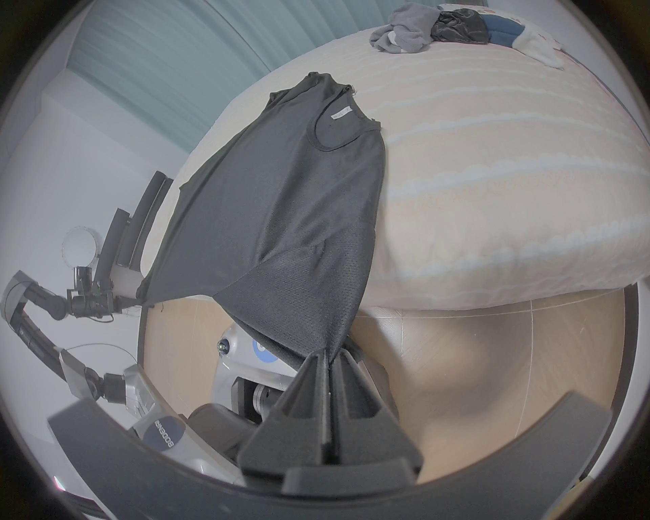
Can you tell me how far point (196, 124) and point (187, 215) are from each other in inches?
88.06

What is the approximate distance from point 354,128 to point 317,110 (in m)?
0.109

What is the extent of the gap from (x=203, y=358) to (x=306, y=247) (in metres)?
1.142

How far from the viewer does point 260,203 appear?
0.723 feet

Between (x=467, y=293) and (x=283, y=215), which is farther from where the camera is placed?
(x=283, y=215)

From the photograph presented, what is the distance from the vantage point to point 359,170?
156mm

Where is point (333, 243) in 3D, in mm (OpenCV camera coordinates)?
(8, -14, 144)

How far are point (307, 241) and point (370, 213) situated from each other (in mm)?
62

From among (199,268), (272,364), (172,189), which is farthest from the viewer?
(172,189)

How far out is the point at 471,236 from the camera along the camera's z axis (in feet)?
0.359

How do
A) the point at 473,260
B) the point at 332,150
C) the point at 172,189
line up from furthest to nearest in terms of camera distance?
the point at 172,189
the point at 332,150
the point at 473,260

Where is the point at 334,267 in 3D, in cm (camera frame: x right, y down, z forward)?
(0.8, 0.5, 13.5)

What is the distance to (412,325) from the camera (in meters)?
0.492

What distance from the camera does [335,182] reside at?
6.58 inches

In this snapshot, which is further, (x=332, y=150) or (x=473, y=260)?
(x=332, y=150)

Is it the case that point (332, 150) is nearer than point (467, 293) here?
No

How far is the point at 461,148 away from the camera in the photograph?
0.122 m

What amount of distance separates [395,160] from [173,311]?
5.926 feet

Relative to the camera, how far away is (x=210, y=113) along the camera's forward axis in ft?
4.507

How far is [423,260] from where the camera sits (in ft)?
0.438

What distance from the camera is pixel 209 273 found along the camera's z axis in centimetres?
23.3

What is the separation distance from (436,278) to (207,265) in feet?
0.984

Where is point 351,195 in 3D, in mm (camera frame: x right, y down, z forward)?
(24, -59, 152)
